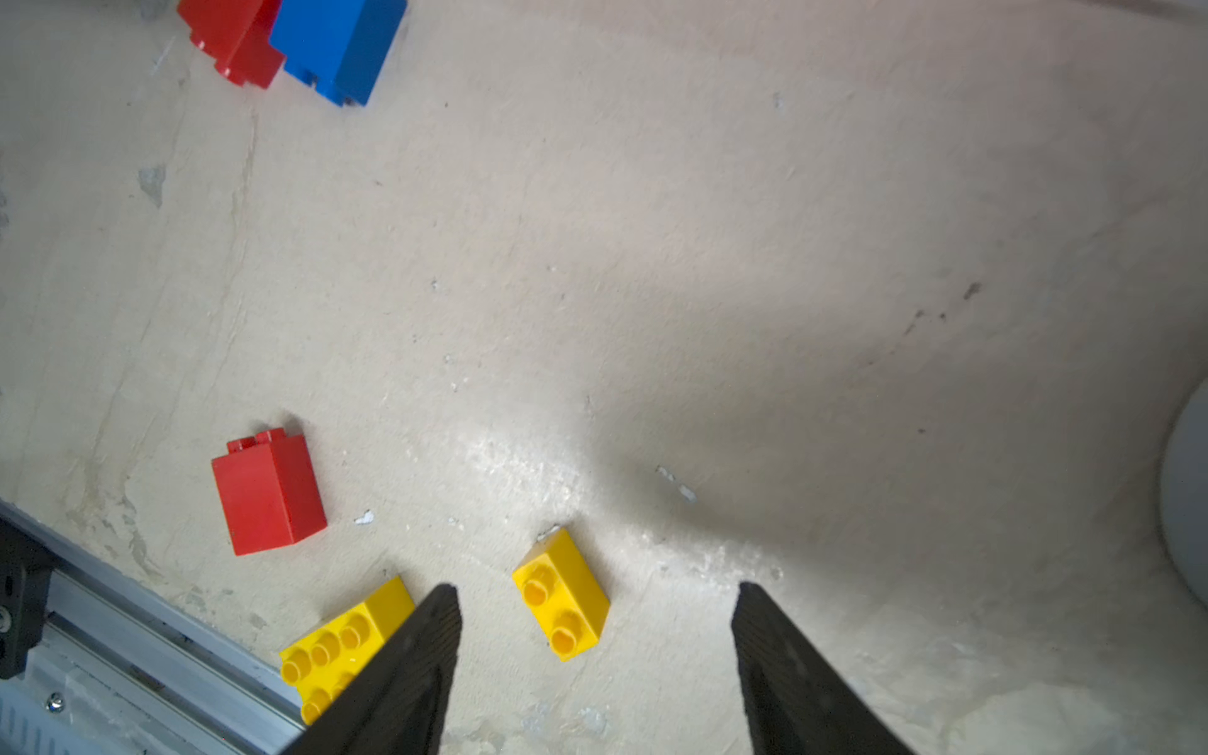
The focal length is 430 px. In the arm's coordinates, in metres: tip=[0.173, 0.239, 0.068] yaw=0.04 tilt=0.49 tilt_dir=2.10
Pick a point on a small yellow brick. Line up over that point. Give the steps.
Small yellow brick: at (562, 601)
Spot straight below the gripper: (631, 517)
Offset right in the image: about -0.020 m
Offset up in the image: about -0.021 m
Image right, in the arm's axes = (cos(yaw), sin(yaw)) = (cos(0.04), sin(0.04)) = (0.999, 0.040)
Image up, in the arm's axes = (-sin(yaw), cos(yaw)) = (-0.040, 0.999)
Move = offset right * image right + offset up * image up = -0.020 * (0.999, 0.040) + (-0.021) * (-0.040, 0.999) = (-0.019, -0.022) m
New position = tip + move = (0.173, 0.239) + (-0.019, -0.022) = (0.154, 0.217) m
Distance to move = sqrt((-0.019)^2 + (-0.022)^2) = 0.029 m
Lined up to begin with (within 0.02 m)? 0.029 >= 0.02, so no
